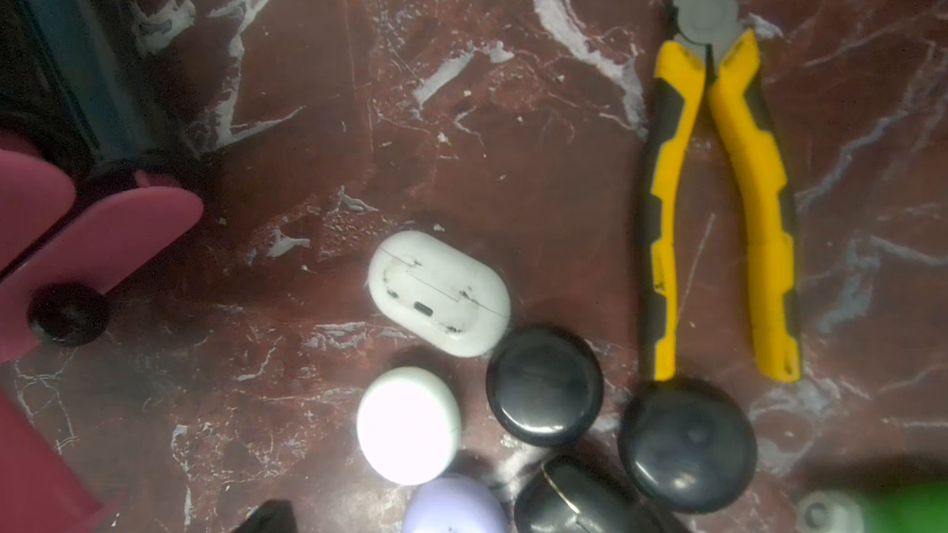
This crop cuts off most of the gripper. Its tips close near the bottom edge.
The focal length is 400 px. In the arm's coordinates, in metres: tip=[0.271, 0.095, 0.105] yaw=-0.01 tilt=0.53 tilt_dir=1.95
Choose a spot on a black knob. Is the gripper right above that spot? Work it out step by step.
Black knob: pixel (68, 314)
Where the gripper would land: (499, 425)
Gap right in the picture ≈ -0.211 m
Gap up in the picture ≈ 0.043 m
Picture right, in the arm's axes = (cos(yaw), sin(yaw)) = (cos(-0.01), sin(-0.01)) = (1.000, -0.010)
Picture up, in the arm's axes = (-sin(yaw), cos(yaw)) = (0.010, 1.000)
Move = gap right · picture right + gap up · picture up = -0.211 · (1.000, -0.010) + 0.043 · (0.010, 1.000) = (-0.211, 0.045) m
Target = tip + move = (0.271, 0.095) + (-0.211, 0.045) = (0.060, 0.140) m
Distance to move = √((-0.211)² + 0.045²) = 0.216 m
Lined up (within 0.02 m)? 0.216 ≥ 0.02, so no
